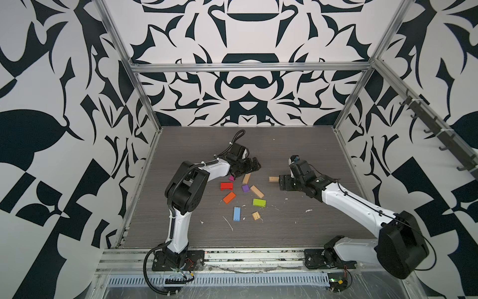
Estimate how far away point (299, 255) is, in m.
0.770
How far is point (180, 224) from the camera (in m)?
0.579
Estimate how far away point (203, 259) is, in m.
0.751
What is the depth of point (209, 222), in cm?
85.4
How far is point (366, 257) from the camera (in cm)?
53.1
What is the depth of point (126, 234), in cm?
82.9
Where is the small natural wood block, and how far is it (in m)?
(256, 215), 0.860 m
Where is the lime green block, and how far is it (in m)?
(257, 202), 0.900 m
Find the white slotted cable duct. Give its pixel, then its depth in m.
(298, 279), 0.719 m
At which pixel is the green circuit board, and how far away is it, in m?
(338, 282), 0.713 m
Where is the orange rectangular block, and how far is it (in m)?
(231, 195), 0.922 m
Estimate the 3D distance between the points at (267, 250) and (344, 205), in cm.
40.7
